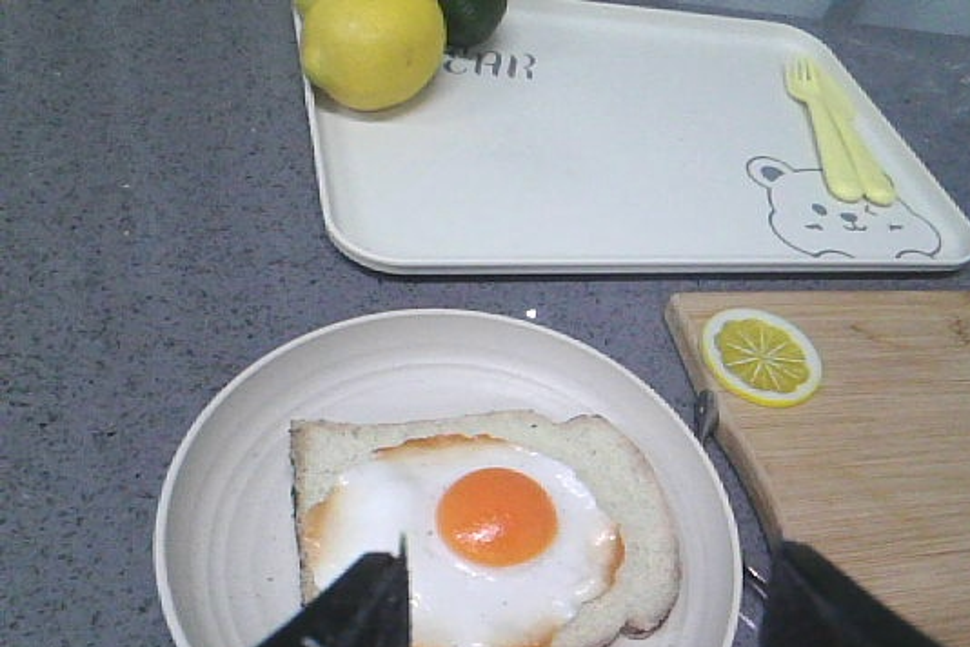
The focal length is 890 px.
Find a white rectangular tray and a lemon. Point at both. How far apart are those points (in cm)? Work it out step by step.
White rectangular tray: at (607, 137), depth ~ 53.4 cm
Lemon: at (369, 53), depth ~ 45.1 cm
Difference in the image plane ~ 12.3 cm
Depth difference = 53.4 - 45.1 = 8.3 cm
Distance = sqrt(difference in the image plane**2 + depth difference**2) = sqrt(12.3**2 + 8.3**2) = 14.8 cm
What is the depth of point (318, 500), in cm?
29.9
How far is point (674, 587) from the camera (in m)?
0.319
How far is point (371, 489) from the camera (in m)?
0.303
